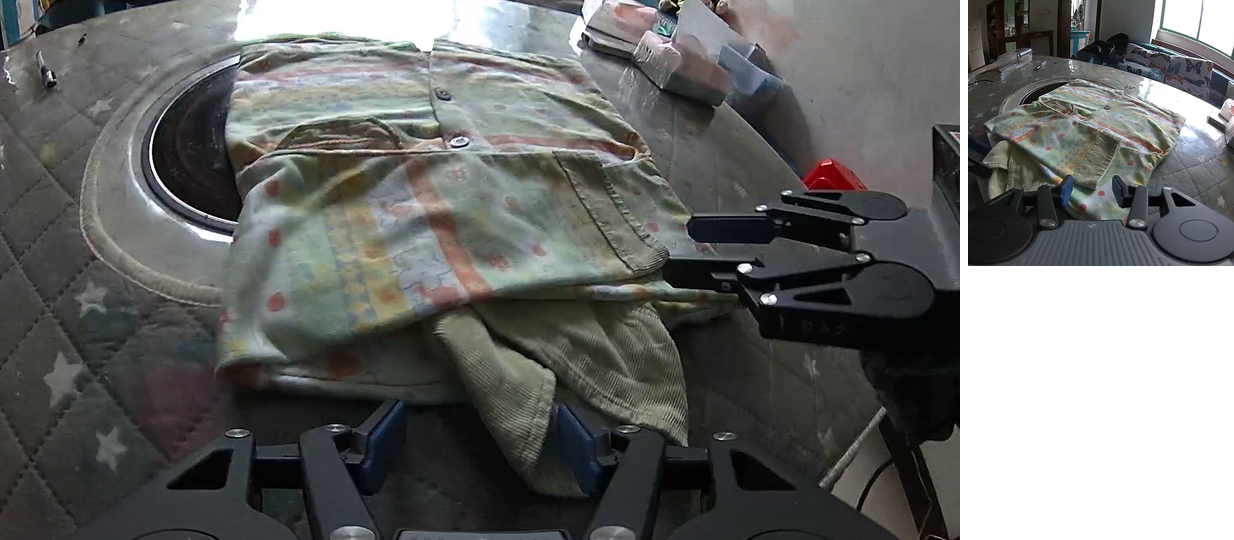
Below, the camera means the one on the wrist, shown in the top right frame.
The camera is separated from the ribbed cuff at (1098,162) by 20.9cm.
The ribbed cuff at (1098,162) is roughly 3.6cm across.
